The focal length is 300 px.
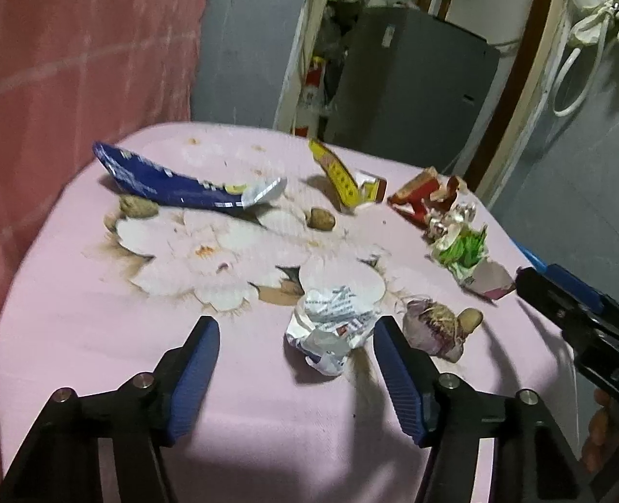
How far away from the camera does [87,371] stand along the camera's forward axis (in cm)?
9.3

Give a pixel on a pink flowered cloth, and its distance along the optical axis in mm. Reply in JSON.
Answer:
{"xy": [99, 345], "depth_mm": 103}

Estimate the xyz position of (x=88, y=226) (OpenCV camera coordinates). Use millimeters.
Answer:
(-140, -15, 151)

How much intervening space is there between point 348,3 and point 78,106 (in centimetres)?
165.5

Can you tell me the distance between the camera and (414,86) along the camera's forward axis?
0.941m

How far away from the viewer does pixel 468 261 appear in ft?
0.692

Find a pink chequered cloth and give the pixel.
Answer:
(26, 65)

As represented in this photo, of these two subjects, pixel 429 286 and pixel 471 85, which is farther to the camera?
pixel 471 85

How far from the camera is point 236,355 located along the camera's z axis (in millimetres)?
122

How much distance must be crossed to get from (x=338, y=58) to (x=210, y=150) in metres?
1.481

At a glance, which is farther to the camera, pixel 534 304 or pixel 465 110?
pixel 465 110

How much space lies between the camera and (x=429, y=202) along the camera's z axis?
299 mm

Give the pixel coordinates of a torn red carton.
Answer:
[420,198]

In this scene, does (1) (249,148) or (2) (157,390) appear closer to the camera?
(2) (157,390)

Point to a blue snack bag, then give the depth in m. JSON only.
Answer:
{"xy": [176, 183], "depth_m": 0.196}

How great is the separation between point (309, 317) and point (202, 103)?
0.640m

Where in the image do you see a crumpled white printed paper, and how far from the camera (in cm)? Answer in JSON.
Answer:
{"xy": [331, 326], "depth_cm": 12.8}

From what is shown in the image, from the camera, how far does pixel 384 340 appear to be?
107 mm

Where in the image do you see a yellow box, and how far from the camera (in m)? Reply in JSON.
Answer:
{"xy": [338, 173], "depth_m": 0.241}

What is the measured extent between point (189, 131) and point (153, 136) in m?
0.039

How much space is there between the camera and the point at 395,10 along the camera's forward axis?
79.9cm

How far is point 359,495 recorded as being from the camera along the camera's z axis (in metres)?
0.088

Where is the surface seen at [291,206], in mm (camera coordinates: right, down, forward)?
(-14, -36, 232)
